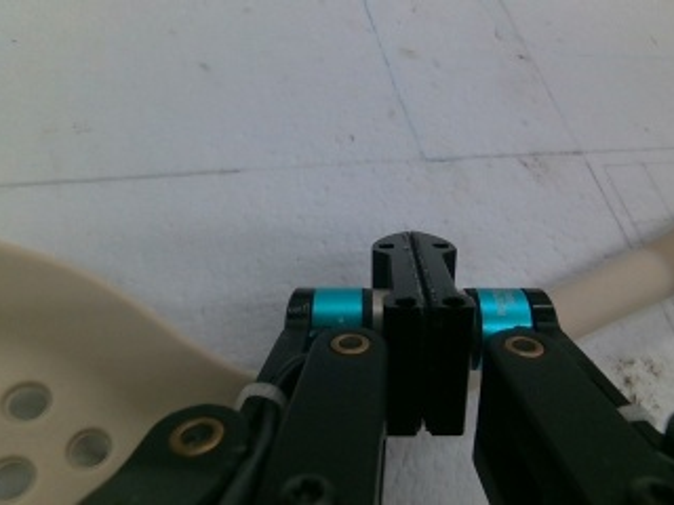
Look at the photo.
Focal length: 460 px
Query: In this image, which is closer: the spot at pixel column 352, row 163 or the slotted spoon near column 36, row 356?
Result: slotted spoon near column 36, row 356
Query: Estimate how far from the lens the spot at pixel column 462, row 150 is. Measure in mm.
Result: 148
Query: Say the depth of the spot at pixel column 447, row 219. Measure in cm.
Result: 13.4
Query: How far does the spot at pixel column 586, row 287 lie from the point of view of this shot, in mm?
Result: 121
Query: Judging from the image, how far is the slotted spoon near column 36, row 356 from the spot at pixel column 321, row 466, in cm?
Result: 6.0
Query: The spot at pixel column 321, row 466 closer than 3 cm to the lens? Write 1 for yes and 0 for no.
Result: 0
